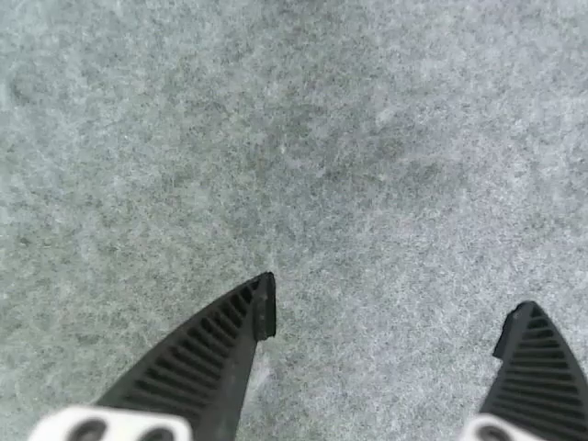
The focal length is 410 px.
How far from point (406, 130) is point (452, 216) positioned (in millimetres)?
41

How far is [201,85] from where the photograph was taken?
16.9 centimetres

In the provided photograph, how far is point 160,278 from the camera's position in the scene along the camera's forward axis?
16.8 centimetres

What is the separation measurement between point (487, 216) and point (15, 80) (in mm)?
200

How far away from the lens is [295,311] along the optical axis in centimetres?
17.1

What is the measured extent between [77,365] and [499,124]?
0.650 feet

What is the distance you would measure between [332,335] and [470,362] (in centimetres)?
6.0

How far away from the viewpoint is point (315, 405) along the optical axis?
171 mm

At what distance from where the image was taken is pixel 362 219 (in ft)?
0.56

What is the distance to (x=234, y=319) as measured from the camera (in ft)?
0.36

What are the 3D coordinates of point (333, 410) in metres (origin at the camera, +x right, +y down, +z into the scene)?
(0.012, 0.078, 0.172)

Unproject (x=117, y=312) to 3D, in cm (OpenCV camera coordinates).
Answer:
(-7.5, 3.7, 16.7)

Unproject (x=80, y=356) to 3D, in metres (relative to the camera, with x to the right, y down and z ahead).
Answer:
(-0.089, 0.054, 0.166)

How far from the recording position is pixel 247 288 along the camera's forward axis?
0.12m

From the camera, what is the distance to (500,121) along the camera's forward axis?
0.17m

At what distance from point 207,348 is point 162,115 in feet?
0.35

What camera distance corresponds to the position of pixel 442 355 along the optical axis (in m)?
0.17

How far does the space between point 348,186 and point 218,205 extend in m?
0.05
